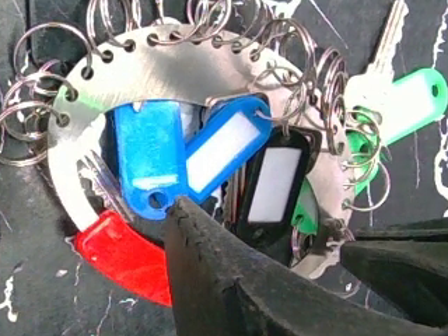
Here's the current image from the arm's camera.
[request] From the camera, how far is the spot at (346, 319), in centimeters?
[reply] Roughly 7.7 centimeters from the viewpoint.
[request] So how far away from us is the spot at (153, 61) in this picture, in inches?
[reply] Depth: 7.4 inches.
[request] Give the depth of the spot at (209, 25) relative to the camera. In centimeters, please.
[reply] The camera is 20.0 centimeters from the spot at (209, 25).
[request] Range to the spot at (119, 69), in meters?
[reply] 0.181 meters, roughly.
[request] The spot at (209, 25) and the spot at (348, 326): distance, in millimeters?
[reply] It comes to 143 millimeters.
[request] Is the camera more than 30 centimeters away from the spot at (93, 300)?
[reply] no
